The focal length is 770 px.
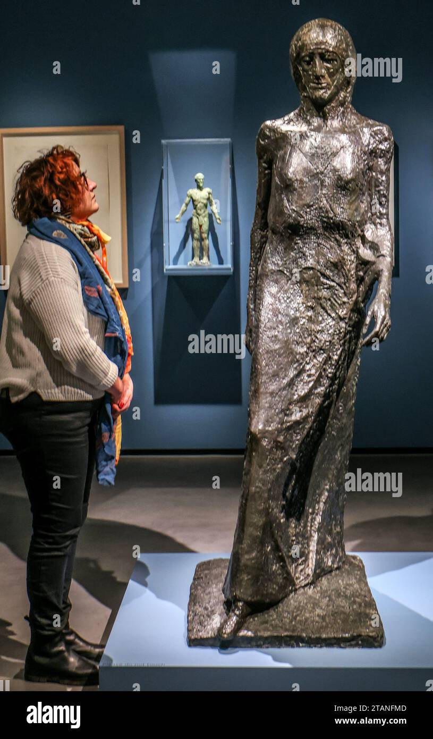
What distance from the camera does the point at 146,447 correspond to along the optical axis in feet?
20.6

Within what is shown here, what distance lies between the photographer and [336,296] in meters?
2.94

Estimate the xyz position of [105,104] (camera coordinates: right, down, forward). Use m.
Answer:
(-0.85, -2.04, 5.96)

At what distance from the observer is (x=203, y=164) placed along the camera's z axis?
232 inches

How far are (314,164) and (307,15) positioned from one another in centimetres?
355

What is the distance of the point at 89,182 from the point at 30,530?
2525 millimetres

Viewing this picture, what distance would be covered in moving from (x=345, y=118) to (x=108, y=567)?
254 cm

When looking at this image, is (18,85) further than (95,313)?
Yes

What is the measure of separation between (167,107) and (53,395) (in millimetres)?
3881

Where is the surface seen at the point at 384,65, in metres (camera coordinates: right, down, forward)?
(1.28, -2.31, 5.88)

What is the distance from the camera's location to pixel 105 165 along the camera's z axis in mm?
5984

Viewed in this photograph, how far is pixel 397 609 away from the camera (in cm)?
306

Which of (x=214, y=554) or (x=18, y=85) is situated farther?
(x=18, y=85)

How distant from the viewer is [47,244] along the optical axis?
264 centimetres

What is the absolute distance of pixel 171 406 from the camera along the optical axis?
20.4ft

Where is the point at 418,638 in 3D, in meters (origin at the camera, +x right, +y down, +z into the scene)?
(0.73, 0.97, 2.80)

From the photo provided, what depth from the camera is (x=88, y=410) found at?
9.14 feet

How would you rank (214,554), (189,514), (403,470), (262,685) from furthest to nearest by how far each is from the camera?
1. (403,470)
2. (189,514)
3. (214,554)
4. (262,685)

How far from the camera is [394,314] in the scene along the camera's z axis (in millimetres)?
6062

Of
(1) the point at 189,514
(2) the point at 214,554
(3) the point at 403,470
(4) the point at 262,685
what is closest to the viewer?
(4) the point at 262,685

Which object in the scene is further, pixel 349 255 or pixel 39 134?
pixel 39 134

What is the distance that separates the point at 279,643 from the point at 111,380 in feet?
3.69

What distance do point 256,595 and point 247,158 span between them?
12.8 feet
